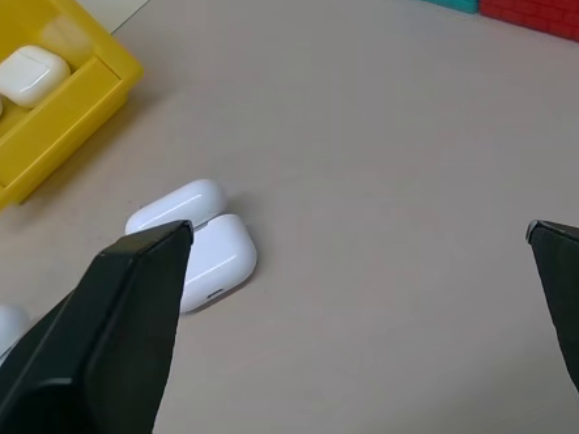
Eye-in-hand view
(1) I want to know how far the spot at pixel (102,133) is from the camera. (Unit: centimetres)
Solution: 32.2
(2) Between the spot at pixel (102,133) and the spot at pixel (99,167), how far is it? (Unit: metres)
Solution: 0.027
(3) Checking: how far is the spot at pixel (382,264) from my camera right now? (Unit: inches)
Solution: 9.0
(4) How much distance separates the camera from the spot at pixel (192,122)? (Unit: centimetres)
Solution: 30.8
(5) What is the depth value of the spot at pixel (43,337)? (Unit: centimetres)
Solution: 6.5
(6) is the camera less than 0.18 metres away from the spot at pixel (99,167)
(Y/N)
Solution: N
